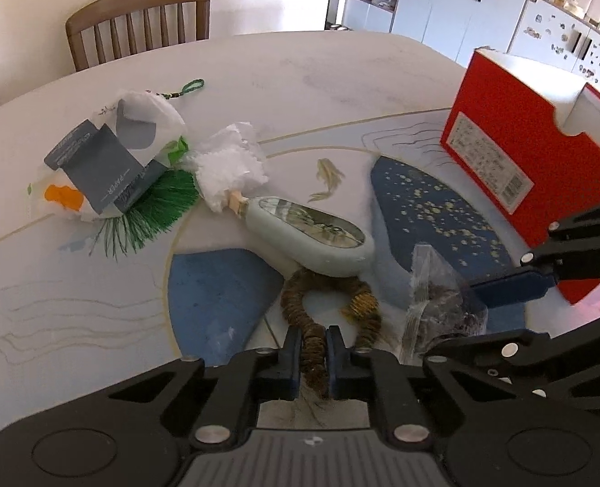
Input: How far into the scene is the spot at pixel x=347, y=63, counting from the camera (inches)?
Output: 16.4 inches.
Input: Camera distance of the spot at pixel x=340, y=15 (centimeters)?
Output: 260.0 centimeters.
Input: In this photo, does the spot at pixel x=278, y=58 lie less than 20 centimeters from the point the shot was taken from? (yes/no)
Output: No.
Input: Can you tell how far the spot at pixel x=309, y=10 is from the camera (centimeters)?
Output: 111.8 centimeters.
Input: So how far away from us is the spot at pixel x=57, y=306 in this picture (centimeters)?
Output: 17.1 centimeters.
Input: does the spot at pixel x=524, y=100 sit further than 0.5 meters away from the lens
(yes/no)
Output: No.
